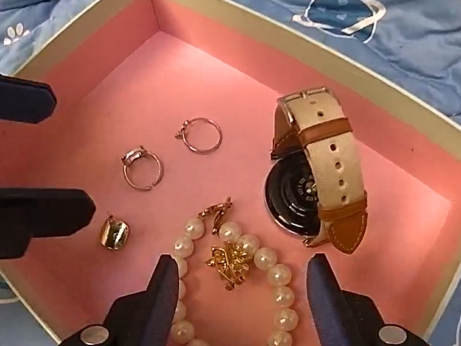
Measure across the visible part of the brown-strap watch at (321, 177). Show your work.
True span ~ 5.8 cm
Opposite edges: (298, 92), (341, 251)
Span in the image = sqrt((341 - 298)**2 + (251 - 92)**2) = 165 px
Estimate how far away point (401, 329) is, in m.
0.07
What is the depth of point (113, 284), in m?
0.15
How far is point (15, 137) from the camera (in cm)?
16.7
